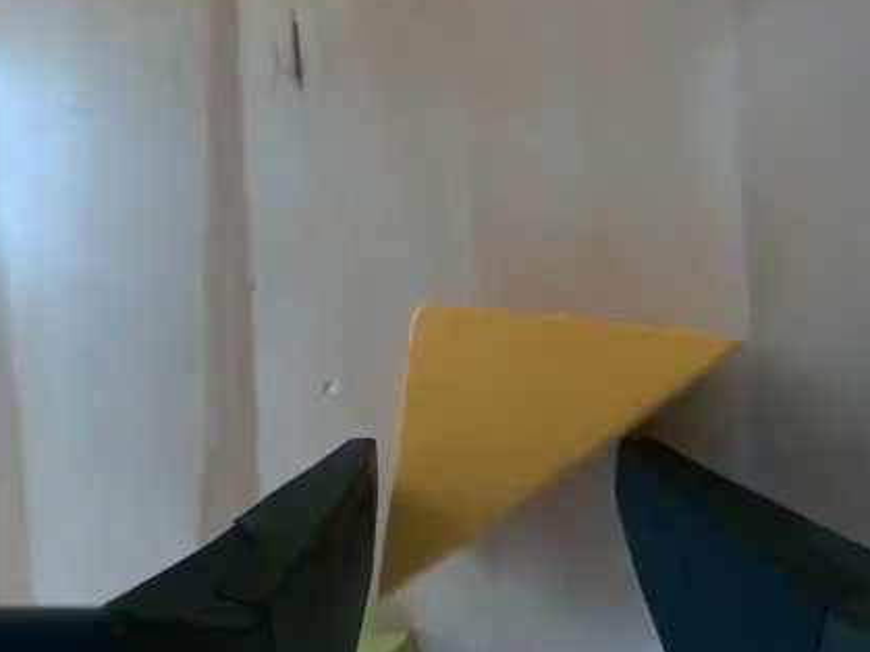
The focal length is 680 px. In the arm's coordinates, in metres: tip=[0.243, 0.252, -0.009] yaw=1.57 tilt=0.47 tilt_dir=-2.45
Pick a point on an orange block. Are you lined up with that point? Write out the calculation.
Orange block: pixel (532, 387)
Going straight down, the gripper lands at: (508, 472)
Offset right in the image ≈ 0.007 m
Offset up in the image ≈ 0.014 m
Image right, in the arm's axes = (cos(yaw), sin(yaw)) = (cos(1.57), sin(1.57)) = (0.001, 1.000)
Image up, in the arm's axes = (-sin(yaw), cos(yaw)) = (-1.000, 0.001)
Move = offset right × image right + offset up × image up = 0.007 × (0.001, 1.000) + 0.014 × (-1.000, 0.001) = (-0.014, 0.007) m
Goal = tip + move = (0.243, 0.252) + (-0.014, 0.007) = (0.229, 0.259) m
Length of the move = √((-0.014)² + 0.007²) = 0.016 m
Lined up (within 0.02 m)? 0.016 < 0.02, so yes
